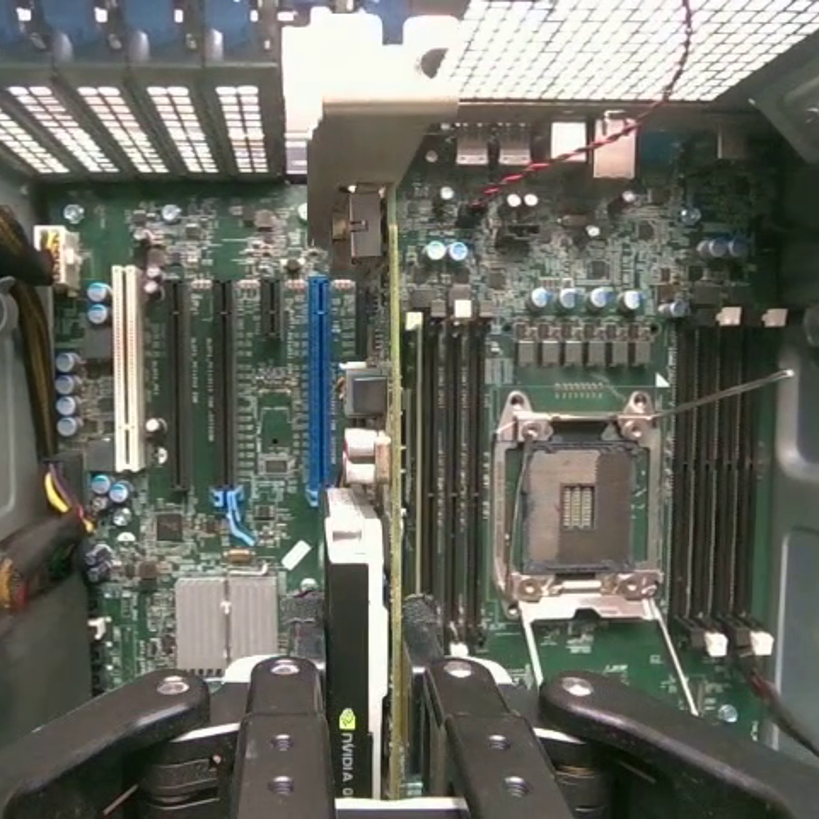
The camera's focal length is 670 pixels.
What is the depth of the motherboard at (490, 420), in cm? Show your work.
Actual size ~ 31.5 cm
Endpoints: (58, 396), (770, 436)
Size in pixels = sqrt((770 - 58)**2 + (436 - 396)**2) = 713 px
Depth = focal length * actual size / size in pixels = 670 * 31.5 / 713 = 29.6 cm
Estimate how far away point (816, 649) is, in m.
0.28
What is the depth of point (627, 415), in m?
0.29
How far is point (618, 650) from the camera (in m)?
0.30
